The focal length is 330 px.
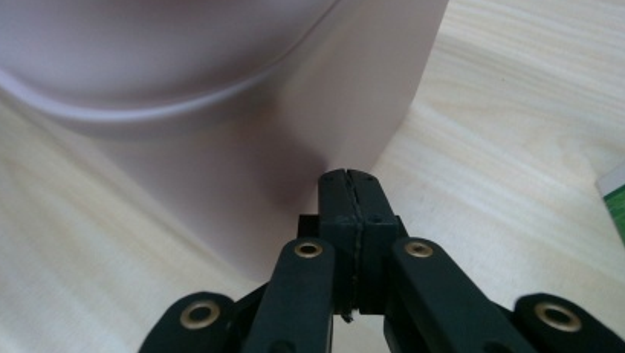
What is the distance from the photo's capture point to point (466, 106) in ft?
0.671

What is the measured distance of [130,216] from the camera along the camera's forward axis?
174 millimetres

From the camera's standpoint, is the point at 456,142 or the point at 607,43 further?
the point at 607,43

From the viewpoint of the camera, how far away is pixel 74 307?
5.99 inches

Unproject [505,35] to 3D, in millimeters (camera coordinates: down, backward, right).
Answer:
(-101, -236, 139)

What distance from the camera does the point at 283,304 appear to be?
57 mm

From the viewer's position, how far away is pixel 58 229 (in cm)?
17.1

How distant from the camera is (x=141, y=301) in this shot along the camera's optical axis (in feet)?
0.501

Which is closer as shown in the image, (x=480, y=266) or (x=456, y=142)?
(x=480, y=266)

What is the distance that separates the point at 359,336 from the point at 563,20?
0.879 ft

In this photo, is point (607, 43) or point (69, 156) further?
point (607, 43)

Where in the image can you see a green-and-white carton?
(622, 211)

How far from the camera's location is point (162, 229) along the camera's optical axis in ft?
0.555

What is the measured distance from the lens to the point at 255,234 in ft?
0.324

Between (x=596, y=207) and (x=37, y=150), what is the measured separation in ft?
1.023

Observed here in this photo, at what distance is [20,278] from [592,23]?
0.389 metres

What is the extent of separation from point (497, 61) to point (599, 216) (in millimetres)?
115

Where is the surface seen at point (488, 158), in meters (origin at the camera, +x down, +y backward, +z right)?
(-0.010, -0.185, 0.099)
